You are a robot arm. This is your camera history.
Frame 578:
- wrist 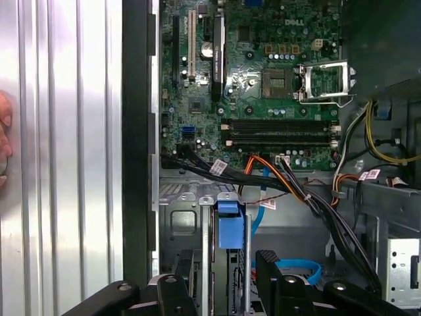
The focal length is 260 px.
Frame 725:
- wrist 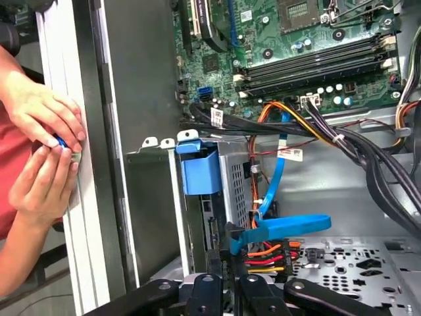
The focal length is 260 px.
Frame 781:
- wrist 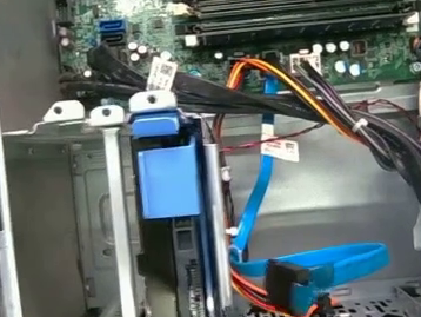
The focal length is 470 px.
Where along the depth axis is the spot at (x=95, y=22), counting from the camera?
About 31.5 cm from the camera.
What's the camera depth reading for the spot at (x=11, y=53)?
I'd say 22.4 cm.
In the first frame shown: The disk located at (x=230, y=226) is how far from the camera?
Maybe 21.8 cm.
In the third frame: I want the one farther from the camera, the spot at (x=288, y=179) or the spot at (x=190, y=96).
The spot at (x=288, y=179), by depth.
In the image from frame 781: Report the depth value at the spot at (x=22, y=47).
Roughly 24.3 cm from the viewpoint.
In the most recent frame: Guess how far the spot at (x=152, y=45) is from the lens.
Roughly 31.6 cm from the viewpoint.
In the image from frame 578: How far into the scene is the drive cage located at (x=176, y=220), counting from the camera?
Estimated at 37.1 cm.
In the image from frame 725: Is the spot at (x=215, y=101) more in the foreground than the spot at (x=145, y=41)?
Nope.
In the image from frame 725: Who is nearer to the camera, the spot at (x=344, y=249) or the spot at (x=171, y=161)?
Looks like the spot at (x=171, y=161).
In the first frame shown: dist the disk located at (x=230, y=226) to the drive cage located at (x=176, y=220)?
Roughly 16.8 cm.
